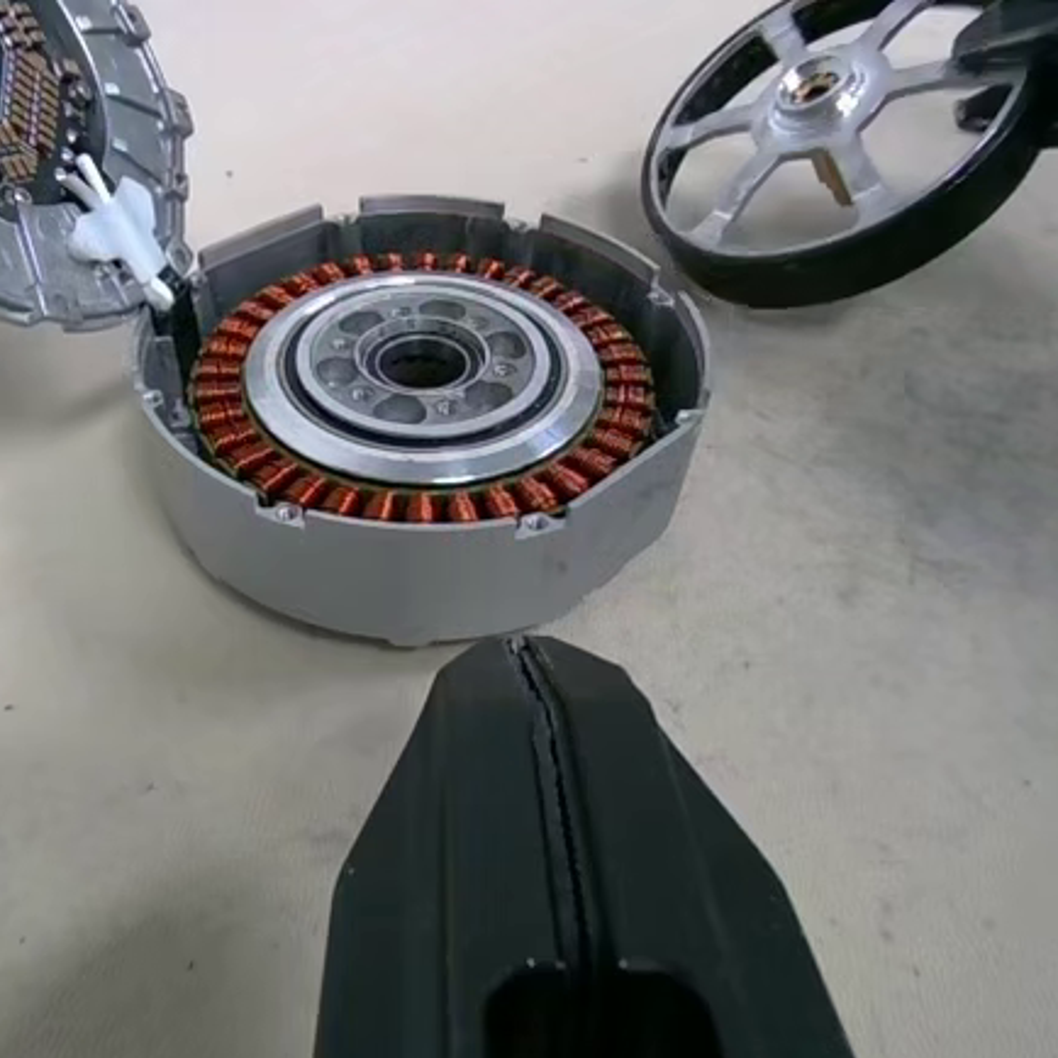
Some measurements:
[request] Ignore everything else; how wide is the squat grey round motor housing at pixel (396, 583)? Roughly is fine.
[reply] Just about 0.09 metres.
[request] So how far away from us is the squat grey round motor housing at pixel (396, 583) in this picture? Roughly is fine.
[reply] It's about 0.13 metres away.
